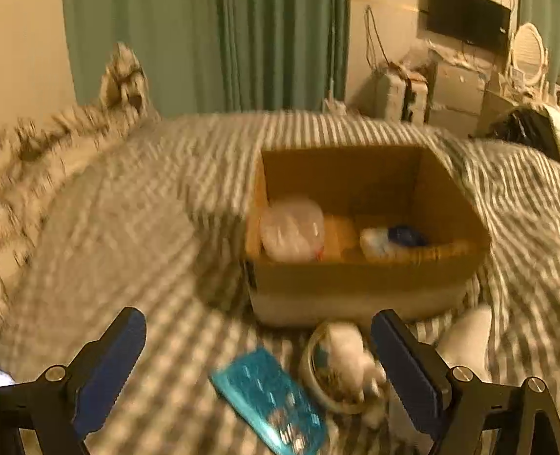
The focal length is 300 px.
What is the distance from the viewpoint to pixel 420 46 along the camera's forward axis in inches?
66.78

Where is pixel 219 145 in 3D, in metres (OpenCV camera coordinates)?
(-0.111, -0.153, 0.539)

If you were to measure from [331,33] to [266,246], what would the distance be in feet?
7.064

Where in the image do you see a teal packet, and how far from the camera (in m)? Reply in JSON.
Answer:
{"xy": [270, 398], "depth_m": 0.190}

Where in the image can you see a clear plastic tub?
(292, 229)

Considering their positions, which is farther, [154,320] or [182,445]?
[154,320]

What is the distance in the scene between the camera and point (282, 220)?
28.8 centimetres

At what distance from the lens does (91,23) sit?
62.0cm

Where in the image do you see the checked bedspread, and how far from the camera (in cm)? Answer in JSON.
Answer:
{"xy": [133, 246], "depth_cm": 29.2}

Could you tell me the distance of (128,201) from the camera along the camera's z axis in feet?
1.182

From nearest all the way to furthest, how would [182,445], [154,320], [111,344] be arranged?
[111,344]
[182,445]
[154,320]

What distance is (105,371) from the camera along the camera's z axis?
69 mm

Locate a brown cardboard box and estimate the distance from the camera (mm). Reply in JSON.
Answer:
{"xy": [360, 280], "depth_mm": 226}

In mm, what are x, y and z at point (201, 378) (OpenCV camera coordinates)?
(-51, 101, 179)

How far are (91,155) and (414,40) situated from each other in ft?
7.195

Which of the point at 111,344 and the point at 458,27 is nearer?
the point at 111,344

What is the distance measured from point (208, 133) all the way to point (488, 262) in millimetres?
549

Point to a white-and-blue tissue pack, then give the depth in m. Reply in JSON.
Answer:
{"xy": [389, 239], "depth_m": 0.335}

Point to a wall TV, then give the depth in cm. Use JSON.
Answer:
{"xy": [467, 14], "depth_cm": 143.4}

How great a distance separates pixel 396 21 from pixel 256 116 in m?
1.785

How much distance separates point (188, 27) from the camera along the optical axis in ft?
4.207

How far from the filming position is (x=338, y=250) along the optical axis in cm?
36.3

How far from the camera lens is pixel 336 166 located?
1.197ft
